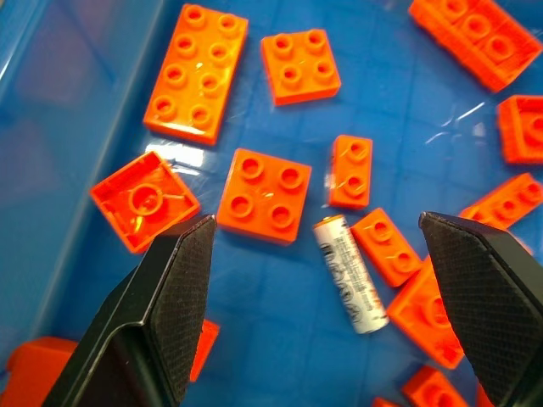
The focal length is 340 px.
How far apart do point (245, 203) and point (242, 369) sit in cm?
6.5

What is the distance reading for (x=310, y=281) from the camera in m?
0.142

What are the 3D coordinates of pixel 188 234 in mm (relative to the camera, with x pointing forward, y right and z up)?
(81, -19, -8)

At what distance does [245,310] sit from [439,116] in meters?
0.137

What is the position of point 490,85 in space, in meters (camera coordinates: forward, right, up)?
(0.177, 0.119, 0.063)

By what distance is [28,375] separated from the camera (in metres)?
0.106

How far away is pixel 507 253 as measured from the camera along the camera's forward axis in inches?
2.72

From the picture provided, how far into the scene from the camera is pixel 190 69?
0.154m

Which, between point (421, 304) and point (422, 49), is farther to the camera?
point (422, 49)

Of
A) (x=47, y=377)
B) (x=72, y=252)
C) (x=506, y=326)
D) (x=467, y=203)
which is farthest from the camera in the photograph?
(x=467, y=203)

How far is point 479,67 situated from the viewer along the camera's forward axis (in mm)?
174

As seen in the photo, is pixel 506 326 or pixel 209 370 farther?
pixel 209 370

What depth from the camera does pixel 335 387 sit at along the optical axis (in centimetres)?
13.5

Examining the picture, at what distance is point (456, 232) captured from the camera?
83 mm

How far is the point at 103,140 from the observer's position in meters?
0.140

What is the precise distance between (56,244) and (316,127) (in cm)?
12.1

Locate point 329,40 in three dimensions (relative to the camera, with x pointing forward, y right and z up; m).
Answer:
(0.174, 0.033, 0.085)

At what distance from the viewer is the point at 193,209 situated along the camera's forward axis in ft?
0.447

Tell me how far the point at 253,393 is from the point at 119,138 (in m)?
0.119

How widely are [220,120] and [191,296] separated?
0.095 meters

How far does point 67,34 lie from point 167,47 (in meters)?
0.062

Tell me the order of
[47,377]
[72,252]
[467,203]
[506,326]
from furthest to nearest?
[467,203]
[72,252]
[47,377]
[506,326]

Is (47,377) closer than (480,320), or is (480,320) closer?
(480,320)
